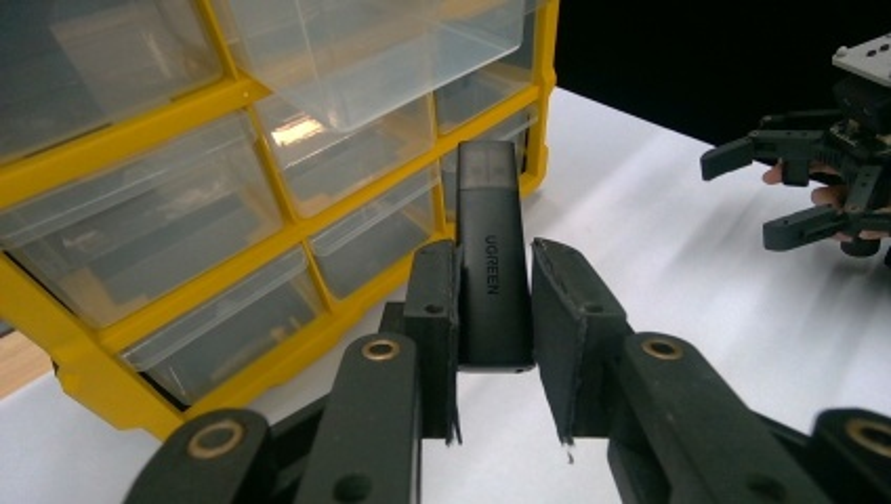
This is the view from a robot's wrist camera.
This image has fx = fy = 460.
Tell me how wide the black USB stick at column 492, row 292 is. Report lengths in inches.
From the image, the width of the black USB stick at column 492, row 292 is estimated at 0.5 in.
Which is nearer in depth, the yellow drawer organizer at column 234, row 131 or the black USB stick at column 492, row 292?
From the camera's viewpoint, the closer of the yellow drawer organizer at column 234, row 131 and the black USB stick at column 492, row 292 is the black USB stick.
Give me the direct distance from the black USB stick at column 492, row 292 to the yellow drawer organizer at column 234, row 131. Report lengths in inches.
From the black USB stick at column 492, row 292 to the yellow drawer organizer at column 234, row 131 it is 7.5 in.
